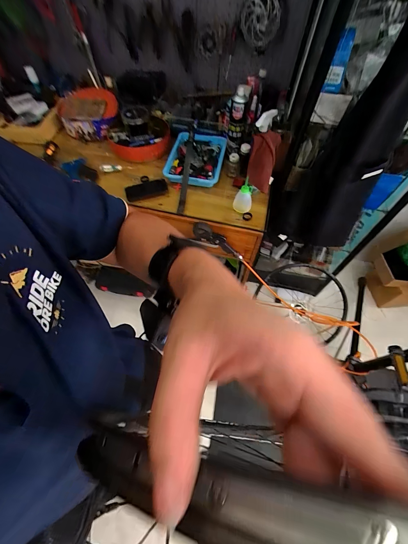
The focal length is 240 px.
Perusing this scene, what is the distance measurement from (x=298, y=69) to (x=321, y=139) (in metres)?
0.758

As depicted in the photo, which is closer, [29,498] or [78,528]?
[29,498]

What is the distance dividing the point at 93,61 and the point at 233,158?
841 millimetres

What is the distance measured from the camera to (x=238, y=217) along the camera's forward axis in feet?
3.152

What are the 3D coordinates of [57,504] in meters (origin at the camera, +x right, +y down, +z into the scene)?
(-0.171, 0.272, 0.282)

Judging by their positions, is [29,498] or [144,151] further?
[144,151]

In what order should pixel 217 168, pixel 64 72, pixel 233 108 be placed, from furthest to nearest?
pixel 64 72 > pixel 217 168 > pixel 233 108

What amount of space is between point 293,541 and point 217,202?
98.4 centimetres

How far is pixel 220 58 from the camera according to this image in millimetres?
1044

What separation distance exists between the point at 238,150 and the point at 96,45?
2.627 ft

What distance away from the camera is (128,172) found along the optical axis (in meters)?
1.071

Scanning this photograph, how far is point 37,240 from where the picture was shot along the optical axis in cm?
22.8

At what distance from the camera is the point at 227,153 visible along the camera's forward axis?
3.536 ft

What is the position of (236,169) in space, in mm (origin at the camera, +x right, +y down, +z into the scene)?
(140, -441, 1034)

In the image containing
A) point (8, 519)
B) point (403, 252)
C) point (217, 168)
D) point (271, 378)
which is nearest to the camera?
point (271, 378)

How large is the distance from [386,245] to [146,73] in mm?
1696

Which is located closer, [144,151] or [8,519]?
[8,519]

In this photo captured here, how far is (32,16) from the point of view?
3.576ft

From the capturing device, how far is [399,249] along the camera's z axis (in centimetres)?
160.2

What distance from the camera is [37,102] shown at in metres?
1.092

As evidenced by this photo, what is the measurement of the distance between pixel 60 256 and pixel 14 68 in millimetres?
1696

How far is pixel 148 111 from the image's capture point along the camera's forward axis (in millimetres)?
1104

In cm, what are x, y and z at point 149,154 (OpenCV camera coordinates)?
(-24.5, -53.1, 109.2)
